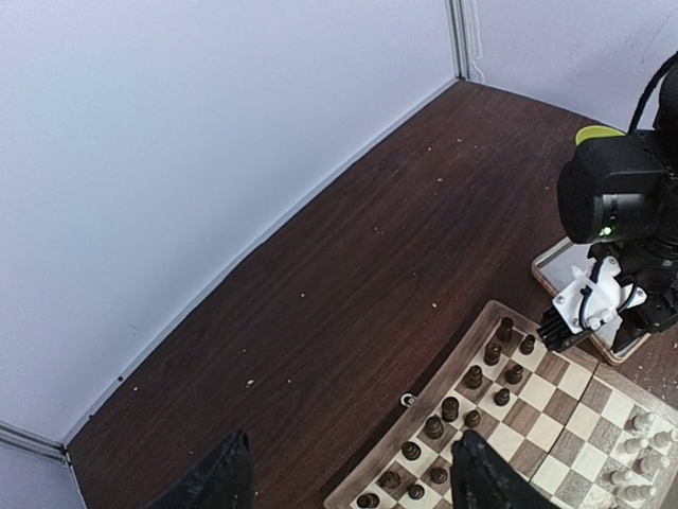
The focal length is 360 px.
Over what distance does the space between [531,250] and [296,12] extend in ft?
1.579

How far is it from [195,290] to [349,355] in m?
0.294

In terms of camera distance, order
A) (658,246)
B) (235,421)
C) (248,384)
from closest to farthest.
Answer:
1. (658,246)
2. (235,421)
3. (248,384)

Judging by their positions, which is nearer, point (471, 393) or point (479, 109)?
point (471, 393)

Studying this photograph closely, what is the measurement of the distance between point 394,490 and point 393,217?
0.370 m

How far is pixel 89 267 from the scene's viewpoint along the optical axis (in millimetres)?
407

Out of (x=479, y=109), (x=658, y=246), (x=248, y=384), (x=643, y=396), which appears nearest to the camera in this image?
(x=658, y=246)

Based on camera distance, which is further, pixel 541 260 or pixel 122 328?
pixel 122 328

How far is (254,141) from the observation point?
51.0 cm

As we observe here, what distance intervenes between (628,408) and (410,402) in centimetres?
23.8

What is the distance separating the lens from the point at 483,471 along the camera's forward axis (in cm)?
6.8

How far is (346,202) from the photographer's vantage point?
57.4 centimetres

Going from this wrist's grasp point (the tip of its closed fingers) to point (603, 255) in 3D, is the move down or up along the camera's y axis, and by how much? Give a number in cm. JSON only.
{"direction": "up", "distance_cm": 6.2}

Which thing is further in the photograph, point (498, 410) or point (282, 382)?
point (282, 382)

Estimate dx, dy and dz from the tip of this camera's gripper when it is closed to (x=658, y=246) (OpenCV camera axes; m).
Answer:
(0.231, -0.067, 0.105)

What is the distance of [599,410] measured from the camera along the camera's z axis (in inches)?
10.82

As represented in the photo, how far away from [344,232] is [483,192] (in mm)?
221

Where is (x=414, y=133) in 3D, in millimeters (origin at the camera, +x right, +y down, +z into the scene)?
(126, -250, 638)

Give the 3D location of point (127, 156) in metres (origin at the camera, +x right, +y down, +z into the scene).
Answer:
(-0.284, -0.139, 0.385)

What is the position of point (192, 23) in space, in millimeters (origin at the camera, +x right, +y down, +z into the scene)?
(-199, -307, 354)

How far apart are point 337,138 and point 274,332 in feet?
1.186

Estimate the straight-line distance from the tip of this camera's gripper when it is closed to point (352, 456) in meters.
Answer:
0.294

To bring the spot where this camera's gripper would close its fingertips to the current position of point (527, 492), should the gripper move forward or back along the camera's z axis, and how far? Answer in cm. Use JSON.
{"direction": "back", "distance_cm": 3.5}

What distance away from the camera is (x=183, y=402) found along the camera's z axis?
0.435 meters

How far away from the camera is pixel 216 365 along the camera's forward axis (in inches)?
18.03

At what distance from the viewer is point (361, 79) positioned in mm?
587

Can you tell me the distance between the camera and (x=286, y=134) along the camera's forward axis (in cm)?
54.0
